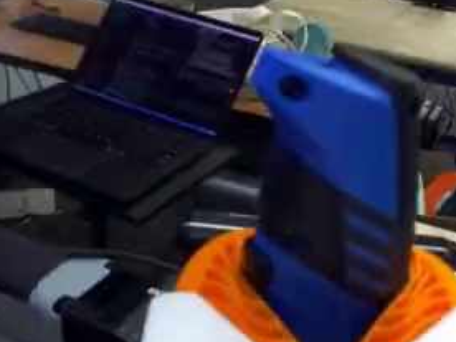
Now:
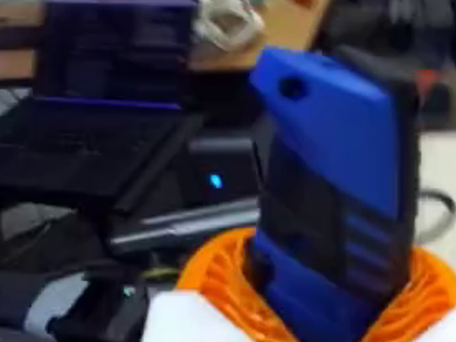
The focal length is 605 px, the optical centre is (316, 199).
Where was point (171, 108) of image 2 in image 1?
[206, 133]
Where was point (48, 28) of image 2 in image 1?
[104, 27]
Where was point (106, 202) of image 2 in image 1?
[118, 205]
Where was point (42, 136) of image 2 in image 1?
[69, 124]
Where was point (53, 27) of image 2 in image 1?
[110, 26]
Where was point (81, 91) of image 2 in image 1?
[122, 93]
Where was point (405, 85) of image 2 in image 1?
on the gripper
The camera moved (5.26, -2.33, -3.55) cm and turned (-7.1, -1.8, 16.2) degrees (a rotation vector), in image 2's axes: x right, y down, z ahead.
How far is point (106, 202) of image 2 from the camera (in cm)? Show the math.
Same point in image 1: (118, 205)
Lens distortion: small
With the camera's turn undone = (118, 205) rotated by (7.1, 1.8, -16.2) degrees = (137, 183)
Shift in x = 137 - 106 = 31 px
Pixels from centre = 137 - 316 = -179 px
Depth = (focal length * move right - pixels from centre * move ahead) / shift = (605 * 5.26 - (-179) * (-3.55)) / 31 = (3182.3 - 635.45) / 31 = 2546.85 / 31 = 82.2 cm
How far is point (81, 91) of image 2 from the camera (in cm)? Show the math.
Same point in image 1: (122, 93)
Lens distortion: small
With the camera's turn undone = (122, 93) rotated by (7.1, 1.8, -16.2) degrees = (105, 74)
Shift in x = 105 - 81 = 24 px
Pixels from centre = 105 - 316 = -211 px
Depth = (focal length * move right - pixels from centre * move ahead) / shift = (605 * 5.26 - (-211) * (-3.55)) / 24 = (3182.3 - 749.05) / 24 = 2433.25 / 24 = 101.4 cm
